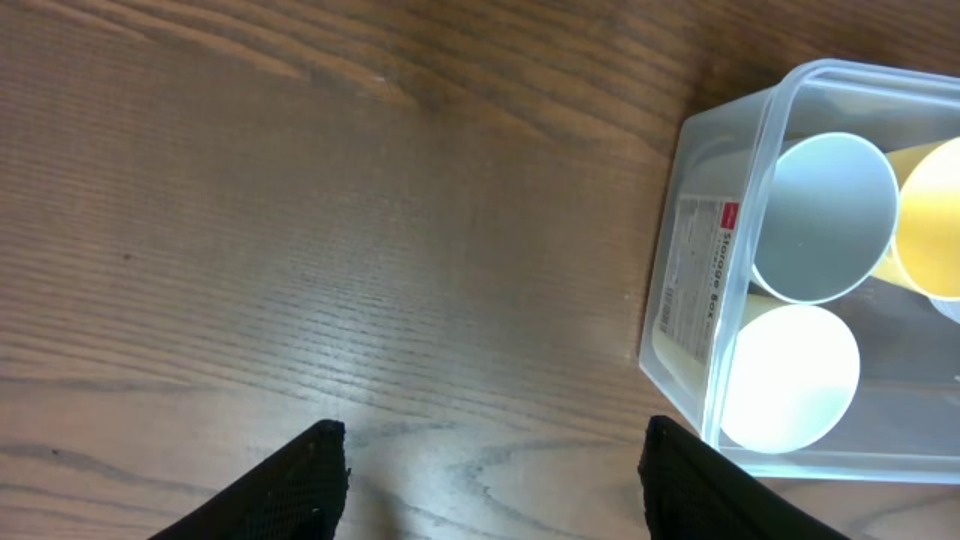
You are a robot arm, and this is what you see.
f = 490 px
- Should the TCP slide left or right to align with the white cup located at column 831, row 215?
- right
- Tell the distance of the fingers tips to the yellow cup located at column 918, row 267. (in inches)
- 10.0 inches
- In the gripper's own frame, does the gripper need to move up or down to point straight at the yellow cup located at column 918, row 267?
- down
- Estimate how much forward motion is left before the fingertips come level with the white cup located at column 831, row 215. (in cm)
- 15.8 centimetres
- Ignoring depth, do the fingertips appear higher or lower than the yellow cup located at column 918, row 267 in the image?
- lower
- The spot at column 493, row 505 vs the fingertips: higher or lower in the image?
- lower
